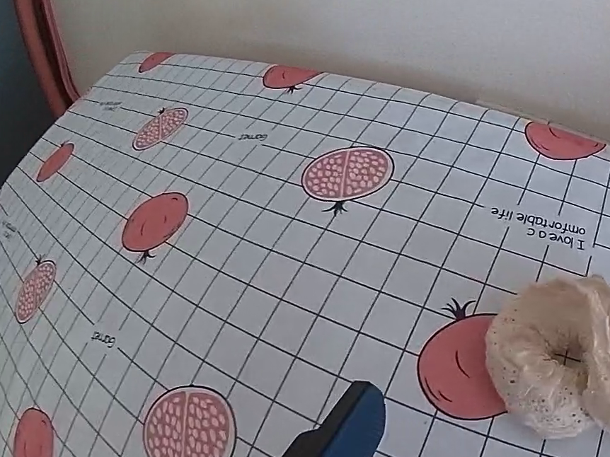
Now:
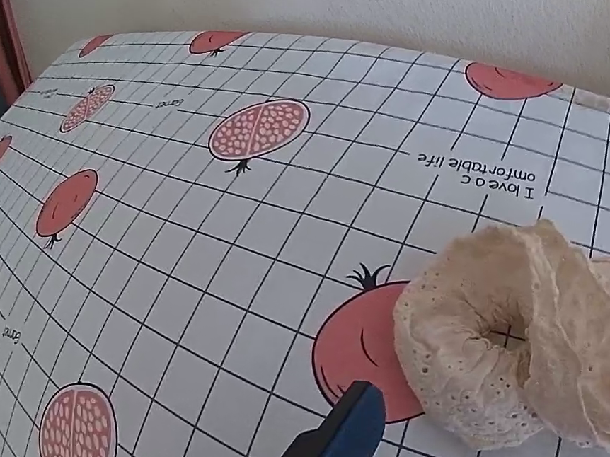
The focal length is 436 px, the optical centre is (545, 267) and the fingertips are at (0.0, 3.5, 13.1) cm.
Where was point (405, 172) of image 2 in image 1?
[482, 224]
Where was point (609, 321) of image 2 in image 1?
out of view
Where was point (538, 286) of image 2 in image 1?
[597, 326]
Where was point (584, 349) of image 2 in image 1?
out of view
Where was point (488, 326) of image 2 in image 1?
[553, 350]
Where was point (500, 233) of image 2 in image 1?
[565, 283]
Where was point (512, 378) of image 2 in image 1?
[573, 388]
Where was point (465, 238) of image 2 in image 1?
[538, 285]
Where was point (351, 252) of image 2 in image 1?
[443, 288]
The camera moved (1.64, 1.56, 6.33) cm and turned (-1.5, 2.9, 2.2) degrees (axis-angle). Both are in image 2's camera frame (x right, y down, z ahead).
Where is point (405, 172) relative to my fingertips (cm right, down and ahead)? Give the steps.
Same point in image 1: (482, 224)
Lens distortion: too large to triangulate
Depth ≈ 21.5 cm
Right of the camera ≈ -7.3 cm
Down from the camera ≈ -4.9 cm
From the fingertips = (right, down, depth) - fingertips = (-7.3, -4.9, 21.5) - (0.0, 3.5, 13.1) = (-7.3, -8.4, 8.4) cm
Would the fingertips close on that exact spot? no
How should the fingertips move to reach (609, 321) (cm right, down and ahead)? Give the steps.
Same point in image 1: out of view, so can't triangulate
Depth ≈ 13.6 cm
Right of the camera = (x - centre x) · depth / focal length = (609 - 545) · 13.6 / 436 = 2.0 cm
Down from the camera = (y - centre y) · depth / focal length = (321 - 267) · 13.6 / 436 = 1.7 cm
From the fingertips = (right, down, depth) - fingertips = (2.0, 1.7, 13.6) - (0.0, 3.5, 13.1) = (2.0, -1.8, 0.5) cm
Would the fingertips close on that exact spot? maybe
